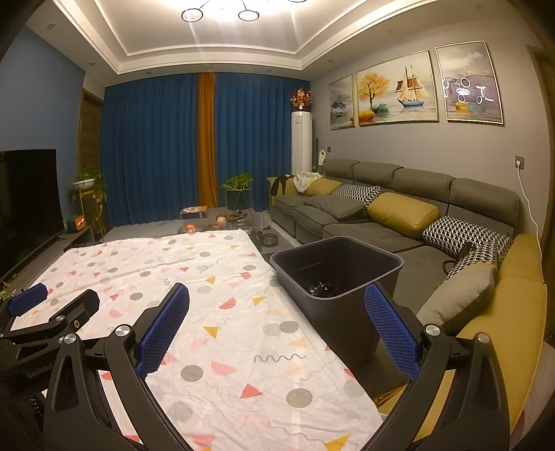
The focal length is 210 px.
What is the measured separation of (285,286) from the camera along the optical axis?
41.3 cm

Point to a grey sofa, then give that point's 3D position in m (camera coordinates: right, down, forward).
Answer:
(374, 236), at (0.701, 0.064, 1.422)

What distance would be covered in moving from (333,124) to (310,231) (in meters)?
1.892

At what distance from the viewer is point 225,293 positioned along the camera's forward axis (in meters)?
0.409

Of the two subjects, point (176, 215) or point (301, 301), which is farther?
point (176, 215)

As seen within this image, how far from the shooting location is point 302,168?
3.285 metres

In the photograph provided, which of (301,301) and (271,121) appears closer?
(301,301)

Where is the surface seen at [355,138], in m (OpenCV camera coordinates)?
(1.019, -1.151, 2.483)

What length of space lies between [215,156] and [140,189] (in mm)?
1292

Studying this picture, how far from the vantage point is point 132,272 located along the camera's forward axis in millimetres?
455

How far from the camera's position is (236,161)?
10.570ft

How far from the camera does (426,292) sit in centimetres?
71.5

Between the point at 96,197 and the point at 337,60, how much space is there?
11.476ft

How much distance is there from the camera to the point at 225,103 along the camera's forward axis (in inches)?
113.34

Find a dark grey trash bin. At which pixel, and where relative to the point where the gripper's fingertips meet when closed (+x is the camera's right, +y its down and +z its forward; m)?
[336, 277], offset (0.161, 0.100, 0.426)

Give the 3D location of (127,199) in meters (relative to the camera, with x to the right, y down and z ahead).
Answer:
(-2.319, -0.431, 2.724)

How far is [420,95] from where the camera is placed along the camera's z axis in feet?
4.605

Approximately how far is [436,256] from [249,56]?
3317 millimetres

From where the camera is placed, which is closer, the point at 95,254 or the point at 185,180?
the point at 95,254
